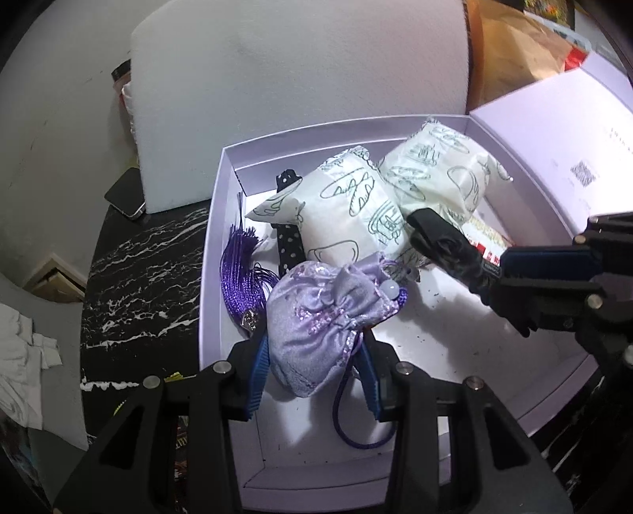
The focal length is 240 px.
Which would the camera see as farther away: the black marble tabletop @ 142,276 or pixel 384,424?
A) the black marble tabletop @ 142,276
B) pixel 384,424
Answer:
A) the black marble tabletop @ 142,276
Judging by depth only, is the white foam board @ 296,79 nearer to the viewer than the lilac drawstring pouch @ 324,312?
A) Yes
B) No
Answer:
B) No
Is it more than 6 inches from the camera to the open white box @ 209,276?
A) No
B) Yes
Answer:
A) No
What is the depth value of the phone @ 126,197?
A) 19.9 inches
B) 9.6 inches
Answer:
B) 9.6 inches
